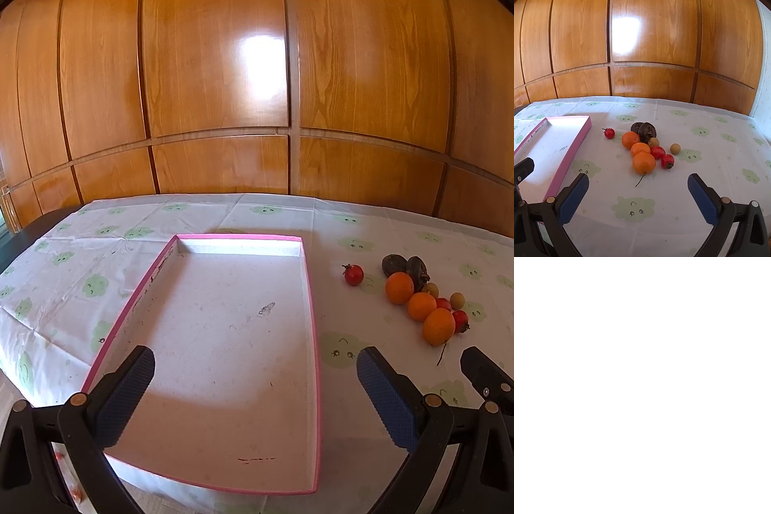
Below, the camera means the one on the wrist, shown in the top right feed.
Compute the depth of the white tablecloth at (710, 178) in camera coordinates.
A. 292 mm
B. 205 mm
B. 205 mm

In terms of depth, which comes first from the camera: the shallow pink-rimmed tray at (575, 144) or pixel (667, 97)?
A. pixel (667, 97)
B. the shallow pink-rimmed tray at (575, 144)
B. the shallow pink-rimmed tray at (575, 144)

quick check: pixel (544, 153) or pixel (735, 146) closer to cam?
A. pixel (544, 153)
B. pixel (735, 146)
A. pixel (544, 153)

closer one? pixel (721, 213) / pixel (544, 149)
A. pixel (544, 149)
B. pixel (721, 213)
B. pixel (721, 213)

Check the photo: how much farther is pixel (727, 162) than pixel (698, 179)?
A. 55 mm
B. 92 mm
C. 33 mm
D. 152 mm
D. 152 mm

